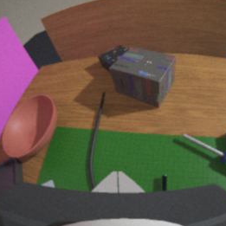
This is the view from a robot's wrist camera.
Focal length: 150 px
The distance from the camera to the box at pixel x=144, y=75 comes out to 0.242 m.
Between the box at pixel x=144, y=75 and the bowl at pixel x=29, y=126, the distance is 0.296 m.
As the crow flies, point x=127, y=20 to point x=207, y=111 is 0.411 m.
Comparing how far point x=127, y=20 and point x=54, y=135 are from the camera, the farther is point x=127, y=20.
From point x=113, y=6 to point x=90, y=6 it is 0.085 m.
